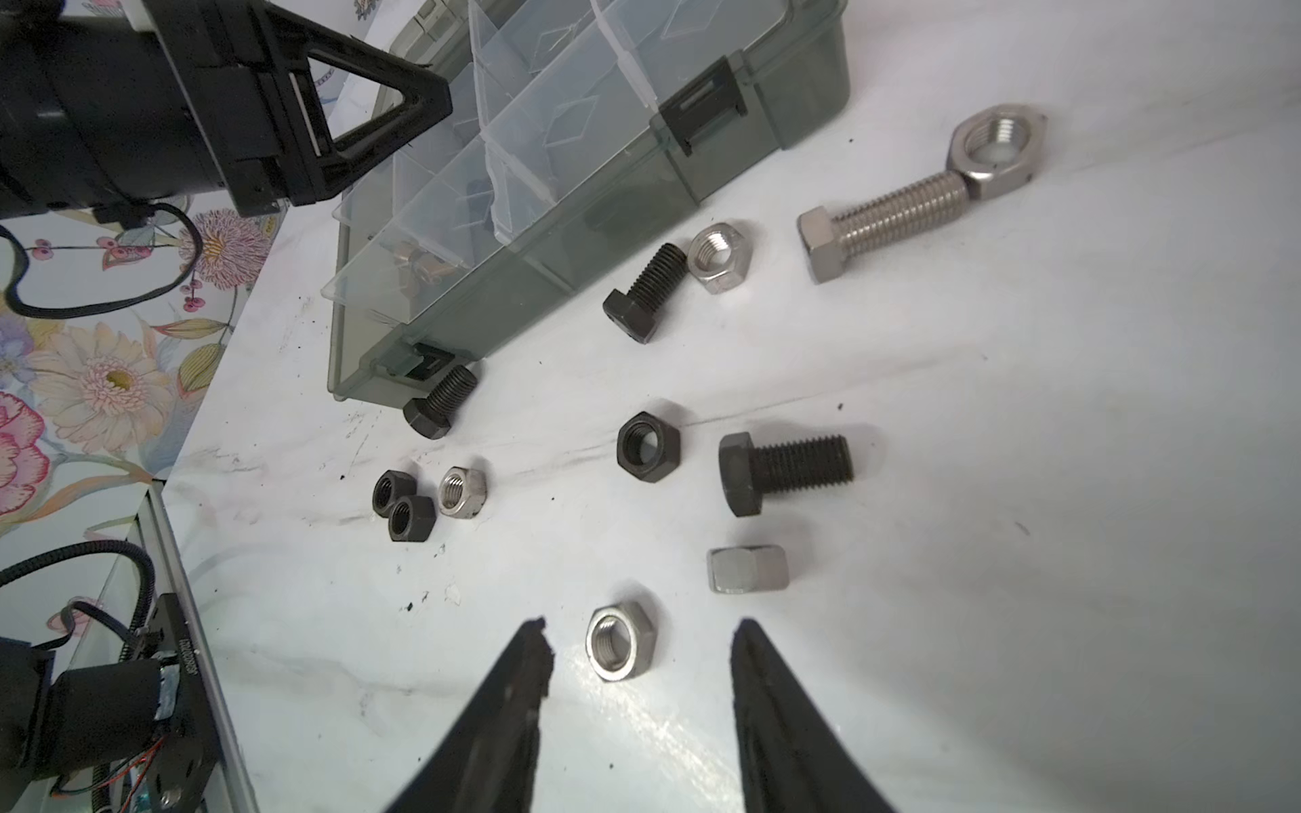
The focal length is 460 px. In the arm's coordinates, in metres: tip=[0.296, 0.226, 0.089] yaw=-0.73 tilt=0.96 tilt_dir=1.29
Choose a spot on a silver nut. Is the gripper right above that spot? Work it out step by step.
Silver nut: pixel (621, 633)
Spot straight below the gripper: (747, 612)
Gap right in the picture ≈ -0.051 m
Gap up in the picture ≈ -0.008 m
Picture right, in the arm's axes = (cos(yaw), sin(yaw)) = (cos(-0.73), sin(-0.73)) = (0.745, -0.667)
Picture up, in the arm's axes = (-sin(yaw), cos(yaw)) = (0.667, 0.745)
Move = gap right × picture right + gap up × picture up = -0.051 × (0.745, -0.667) + (-0.008) × (0.667, 0.745) = (-0.043, 0.028) m
Target = tip + move = (0.296, 0.226) + (-0.043, 0.028) = (0.253, 0.254) m
Distance to move = √((-0.043)² + 0.028²) = 0.051 m
Lined up (within 0.02 m)? 0.051 ≥ 0.02, so no
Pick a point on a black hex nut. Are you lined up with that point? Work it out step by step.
Black hex nut: pixel (413, 515)
Spot straight below the gripper: (747, 612)
Gap right in the picture ≈ -0.178 m
Gap up in the picture ≈ 0.040 m
Picture right, in the arm's axes = (cos(yaw), sin(yaw)) = (cos(-0.73), sin(-0.73)) = (0.745, -0.667)
Picture up, in the arm's axes = (-sin(yaw), cos(yaw)) = (0.667, 0.745)
Move = gap right × picture right + gap up × picture up = -0.178 × (0.745, -0.667) + 0.040 × (0.667, 0.745) = (-0.106, 0.149) m
Target = tip + move = (0.296, 0.226) + (-0.106, 0.149) = (0.190, 0.375) m
Distance to move = √((-0.106)² + 0.149²) = 0.183 m
Lined up (within 0.02 m)? 0.183 ≥ 0.02, so no
